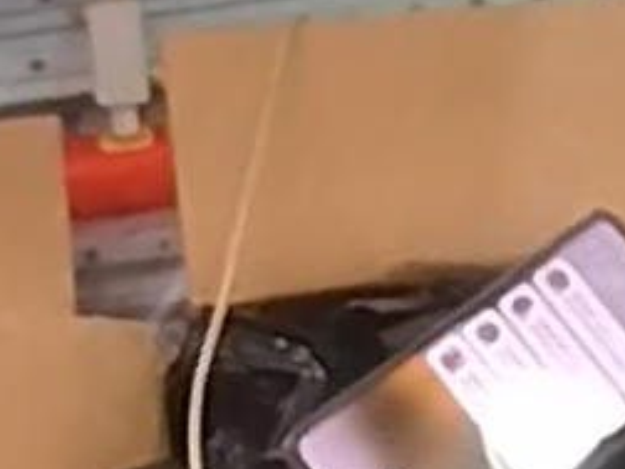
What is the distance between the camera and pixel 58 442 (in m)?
0.67

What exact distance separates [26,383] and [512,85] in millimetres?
249

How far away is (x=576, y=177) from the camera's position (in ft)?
2.46

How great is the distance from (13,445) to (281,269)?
0.13 m

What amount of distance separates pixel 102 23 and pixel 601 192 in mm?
312

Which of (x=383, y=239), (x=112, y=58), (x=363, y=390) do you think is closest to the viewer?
(x=363, y=390)

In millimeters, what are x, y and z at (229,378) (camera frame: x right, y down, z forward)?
(-34, 59, 721)

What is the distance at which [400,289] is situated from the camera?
2.379 ft

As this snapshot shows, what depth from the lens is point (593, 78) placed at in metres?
0.77

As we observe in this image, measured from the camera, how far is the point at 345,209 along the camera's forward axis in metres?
0.74

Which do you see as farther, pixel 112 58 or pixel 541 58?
pixel 112 58

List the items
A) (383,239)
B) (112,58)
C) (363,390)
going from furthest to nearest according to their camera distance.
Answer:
1. (112,58)
2. (383,239)
3. (363,390)

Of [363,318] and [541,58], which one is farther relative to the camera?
[541,58]

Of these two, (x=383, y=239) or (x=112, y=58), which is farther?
(x=112, y=58)

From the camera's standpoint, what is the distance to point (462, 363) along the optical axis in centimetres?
67.4

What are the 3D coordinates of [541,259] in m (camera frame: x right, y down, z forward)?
(0.089, 0.009, 0.694)

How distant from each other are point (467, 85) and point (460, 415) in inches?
6.57

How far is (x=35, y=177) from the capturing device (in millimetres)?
776

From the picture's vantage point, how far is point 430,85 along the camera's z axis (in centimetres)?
76.5

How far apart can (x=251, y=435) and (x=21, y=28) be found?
0.36 meters

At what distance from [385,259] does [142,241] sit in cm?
19.6

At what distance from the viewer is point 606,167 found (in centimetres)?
75.2

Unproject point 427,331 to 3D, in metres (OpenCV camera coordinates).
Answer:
(0.044, 0.037, 0.675)
